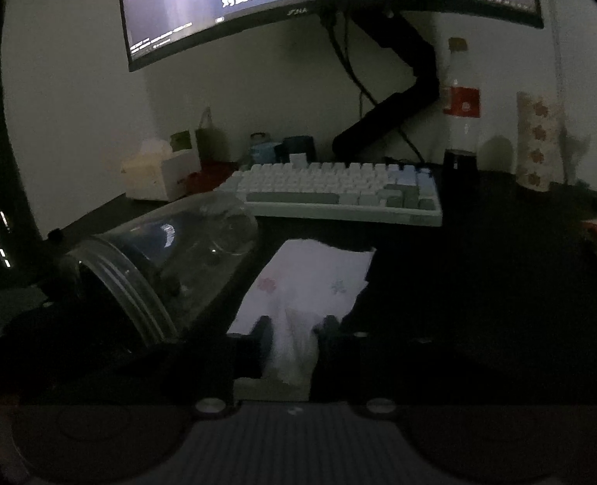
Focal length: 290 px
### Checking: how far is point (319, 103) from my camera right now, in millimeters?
Somewhere near 552 mm.

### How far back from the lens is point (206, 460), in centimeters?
It's about 3.9 cm away.

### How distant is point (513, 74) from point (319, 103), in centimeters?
Estimated: 41.3 cm.

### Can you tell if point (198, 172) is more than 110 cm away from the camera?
No

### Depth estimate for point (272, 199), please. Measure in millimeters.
The depth is 367 mm.

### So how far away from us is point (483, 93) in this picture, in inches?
It's 16.6 in away.

